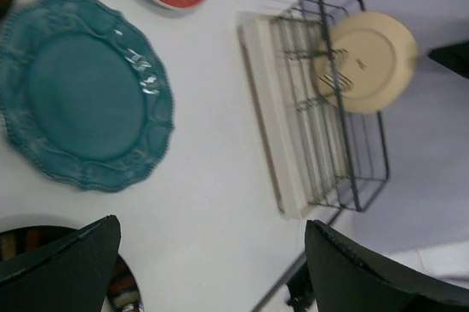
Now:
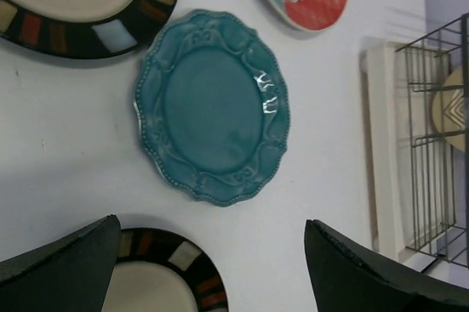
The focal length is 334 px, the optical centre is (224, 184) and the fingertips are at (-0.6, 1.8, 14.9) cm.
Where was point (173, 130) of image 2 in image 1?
[44, 123]
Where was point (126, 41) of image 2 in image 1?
out of view
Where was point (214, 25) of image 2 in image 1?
[71, 9]
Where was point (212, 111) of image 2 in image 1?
[87, 99]
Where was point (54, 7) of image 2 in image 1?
out of view
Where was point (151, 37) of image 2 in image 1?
out of view
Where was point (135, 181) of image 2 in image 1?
[9, 180]
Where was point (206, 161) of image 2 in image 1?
[88, 149]
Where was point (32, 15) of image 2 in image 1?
out of view
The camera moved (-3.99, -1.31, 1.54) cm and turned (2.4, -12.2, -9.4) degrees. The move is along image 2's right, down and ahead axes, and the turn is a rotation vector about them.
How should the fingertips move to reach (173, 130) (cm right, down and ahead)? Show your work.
Match in image 1: (44, 123)
Lens distortion: small
Corrected for the turn = (44, 123) rotated by (-2.4, 12.2, 9.4) degrees = (138, 121)
Disparity in x = 138 - 173 = -35 px
Pixels from centre = 138 - 224 = -86 px
Depth = (focal length × move right - pixels from centre × move ahead) / disparity = (334 × (-3.99) - (-86) × 1.54) / (-35) = (-1332.66 - (-132.44)) / (-35) = -1200.22 / (-35) = 34.3 cm
Right of the camera = (x - centre x) × depth / focal length = (173 - 224) × 34.3 / 334 = -5.2 cm
Down from the camera = (y - centre y) × depth / focal length = (130 - 184) × 34.3 / 334 = -5.5 cm
From the fingertips = (right, down, depth) - fingertips = (-5.2, -5.5, 34.3) - (-0.6, 1.8, 14.9) = (-4.6, -7.3, 19.4) cm
Is that point where the fingertips would close? no
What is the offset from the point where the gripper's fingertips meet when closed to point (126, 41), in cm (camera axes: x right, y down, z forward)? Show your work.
Match in image 1: out of view, so can't triangulate
Depth ≈ 28.6 cm
Right of the camera ≈ -8.5 cm
Down from the camera ≈ -12.4 cm
From the fingertips = (right, down, depth) - fingertips = (-8.5, -12.4, 28.6) - (-0.6, 1.8, 14.9) = (-7.9, -14.2, 13.7) cm
Is that point where the fingertips would close? no
